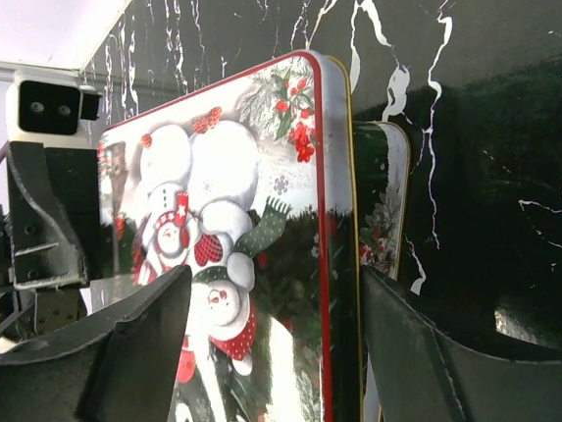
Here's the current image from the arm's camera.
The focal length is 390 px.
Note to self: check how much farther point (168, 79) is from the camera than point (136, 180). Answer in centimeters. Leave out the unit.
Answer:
16.6
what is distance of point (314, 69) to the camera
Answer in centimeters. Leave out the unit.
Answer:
12.4
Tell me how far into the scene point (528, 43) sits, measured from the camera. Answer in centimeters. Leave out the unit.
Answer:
12.9
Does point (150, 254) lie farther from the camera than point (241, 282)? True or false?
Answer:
True.
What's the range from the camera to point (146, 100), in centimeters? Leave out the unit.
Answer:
42.6
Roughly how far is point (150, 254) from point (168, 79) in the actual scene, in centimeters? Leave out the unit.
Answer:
23.5
